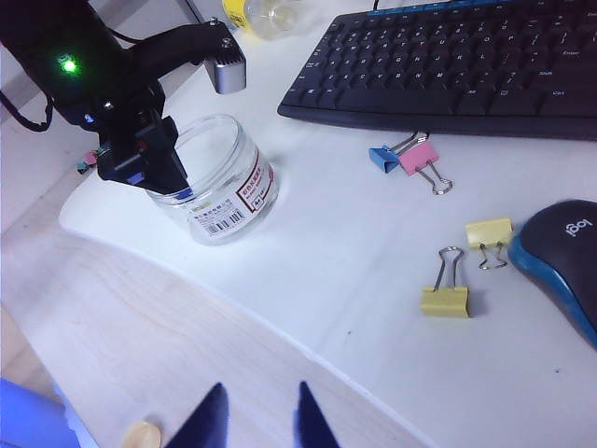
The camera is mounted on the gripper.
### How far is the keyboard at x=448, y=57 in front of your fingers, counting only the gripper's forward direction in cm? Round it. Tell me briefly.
About 31cm along the axis.

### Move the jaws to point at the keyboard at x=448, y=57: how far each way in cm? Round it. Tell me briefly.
Go 12cm right and 1cm up.

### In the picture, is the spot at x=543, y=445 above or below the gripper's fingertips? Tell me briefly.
The spot at x=543, y=445 appears below the gripper's fingertips in the picture.

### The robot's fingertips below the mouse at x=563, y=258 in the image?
Yes.

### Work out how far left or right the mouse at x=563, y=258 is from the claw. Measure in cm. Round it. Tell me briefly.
About 13cm right, I think.

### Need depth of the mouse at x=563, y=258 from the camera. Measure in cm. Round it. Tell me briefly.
I'd say 20cm.

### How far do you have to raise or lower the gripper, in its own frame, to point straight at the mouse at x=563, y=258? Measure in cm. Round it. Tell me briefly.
It's 4cm down in the gripper's frame.

